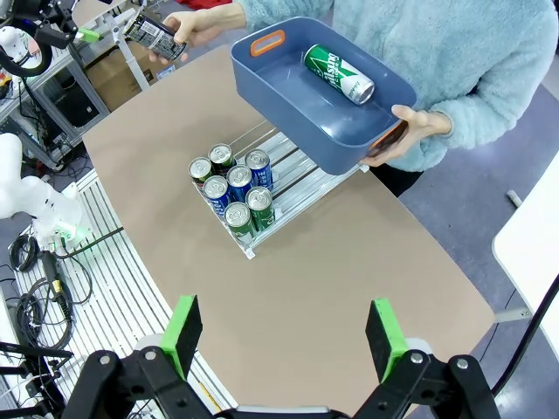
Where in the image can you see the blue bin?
[288, 96]

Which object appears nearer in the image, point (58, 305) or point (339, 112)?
point (339, 112)

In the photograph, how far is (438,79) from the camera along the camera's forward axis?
0.53 meters

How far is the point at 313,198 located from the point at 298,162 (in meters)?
0.11

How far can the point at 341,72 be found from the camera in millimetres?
496

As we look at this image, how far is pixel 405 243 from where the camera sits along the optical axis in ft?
2.32

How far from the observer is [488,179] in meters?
1.74

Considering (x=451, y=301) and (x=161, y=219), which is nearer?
(x=451, y=301)

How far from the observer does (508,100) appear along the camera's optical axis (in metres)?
0.47

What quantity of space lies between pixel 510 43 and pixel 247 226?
61.7cm

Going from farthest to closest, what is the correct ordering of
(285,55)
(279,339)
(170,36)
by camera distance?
(279,339) → (285,55) → (170,36)

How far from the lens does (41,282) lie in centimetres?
82.6

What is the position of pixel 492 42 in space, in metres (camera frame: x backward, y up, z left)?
(-0.406, 0.310, -0.380)

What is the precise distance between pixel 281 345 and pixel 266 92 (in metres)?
0.51

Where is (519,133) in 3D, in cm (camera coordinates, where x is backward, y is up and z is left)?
(-185.3, 63.8, -184.3)

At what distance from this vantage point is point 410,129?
46.3 cm

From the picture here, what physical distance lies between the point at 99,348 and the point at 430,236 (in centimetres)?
96.7

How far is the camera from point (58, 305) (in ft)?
2.63
